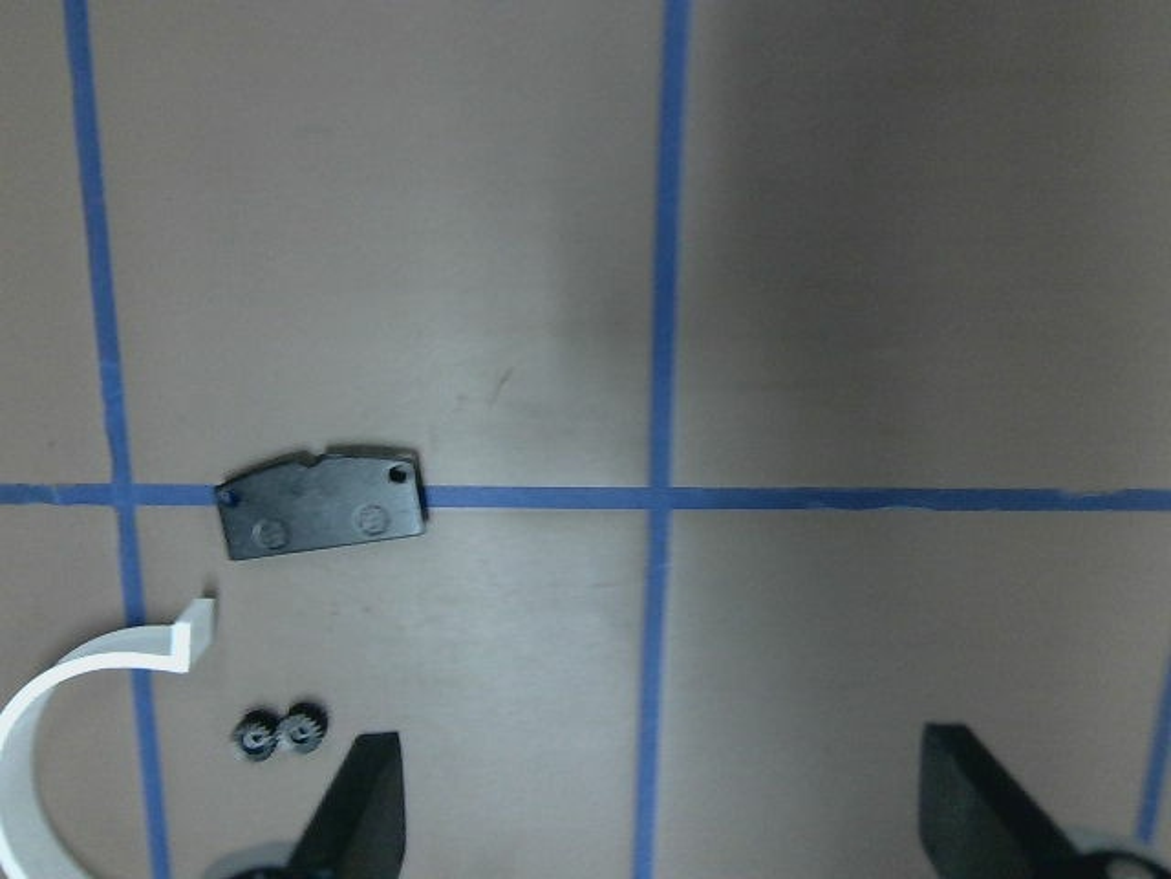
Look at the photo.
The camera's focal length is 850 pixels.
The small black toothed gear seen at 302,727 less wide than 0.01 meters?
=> no
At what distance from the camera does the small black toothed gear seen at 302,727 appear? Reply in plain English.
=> The z-distance from the camera to the small black toothed gear seen at 302,727 is 0.399 meters.
